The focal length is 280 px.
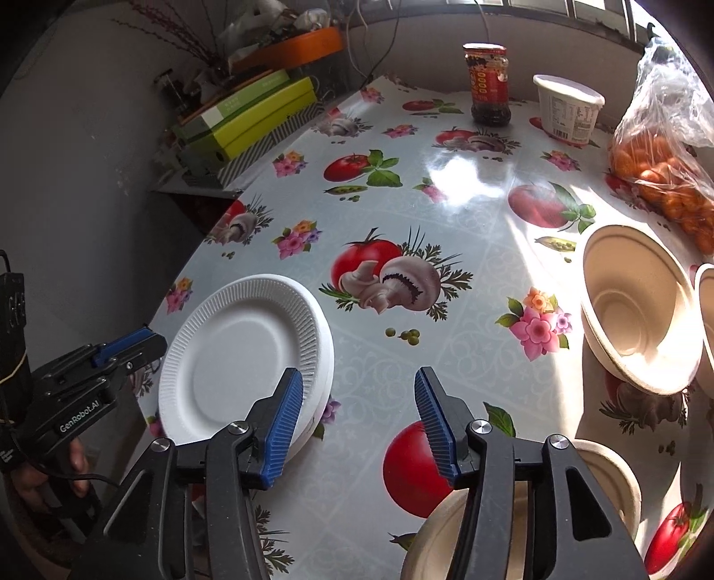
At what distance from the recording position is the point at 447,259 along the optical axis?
0.22 meters

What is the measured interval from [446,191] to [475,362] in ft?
0.61

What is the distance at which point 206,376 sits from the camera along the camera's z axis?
21.2 centimetres

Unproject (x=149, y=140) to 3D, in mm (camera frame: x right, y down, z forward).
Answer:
(-784, -619, 678)

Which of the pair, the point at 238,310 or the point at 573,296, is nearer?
the point at 573,296

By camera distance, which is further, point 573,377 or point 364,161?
point 364,161

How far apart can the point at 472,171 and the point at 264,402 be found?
0.31 m

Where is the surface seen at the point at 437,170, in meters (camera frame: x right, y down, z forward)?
(0.095, -0.157, 0.287)

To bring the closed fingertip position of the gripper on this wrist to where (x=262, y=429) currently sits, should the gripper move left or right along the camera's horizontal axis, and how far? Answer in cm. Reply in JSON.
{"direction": "left", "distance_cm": 3.0}

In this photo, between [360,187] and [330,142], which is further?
[330,142]

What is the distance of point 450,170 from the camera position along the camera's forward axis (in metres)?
0.28

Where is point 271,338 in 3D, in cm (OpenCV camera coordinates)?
(-6.9, 2.9, 21.6)

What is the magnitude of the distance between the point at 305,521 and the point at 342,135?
0.51 metres

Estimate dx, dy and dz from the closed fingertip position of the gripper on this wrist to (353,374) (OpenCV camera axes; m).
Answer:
(-0.003, 0.014, 0.062)

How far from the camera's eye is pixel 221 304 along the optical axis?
0.801ft

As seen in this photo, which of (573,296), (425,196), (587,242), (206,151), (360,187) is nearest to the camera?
(587,242)

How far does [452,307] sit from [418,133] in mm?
305

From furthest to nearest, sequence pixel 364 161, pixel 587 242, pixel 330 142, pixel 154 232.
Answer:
1. pixel 154 232
2. pixel 330 142
3. pixel 364 161
4. pixel 587 242

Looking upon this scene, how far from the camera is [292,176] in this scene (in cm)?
37.3

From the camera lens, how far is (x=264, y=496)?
15.6 centimetres

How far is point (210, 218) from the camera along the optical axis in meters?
0.93

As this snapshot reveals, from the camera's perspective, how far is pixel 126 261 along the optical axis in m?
0.79

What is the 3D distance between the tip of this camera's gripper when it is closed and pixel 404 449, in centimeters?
6.8

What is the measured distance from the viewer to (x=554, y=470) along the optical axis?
51 mm

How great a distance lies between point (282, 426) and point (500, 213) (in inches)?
9.97

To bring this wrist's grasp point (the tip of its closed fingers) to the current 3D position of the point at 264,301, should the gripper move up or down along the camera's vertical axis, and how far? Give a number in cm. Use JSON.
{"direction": "up", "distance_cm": 3.8}

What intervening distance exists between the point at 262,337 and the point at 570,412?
9.46 inches
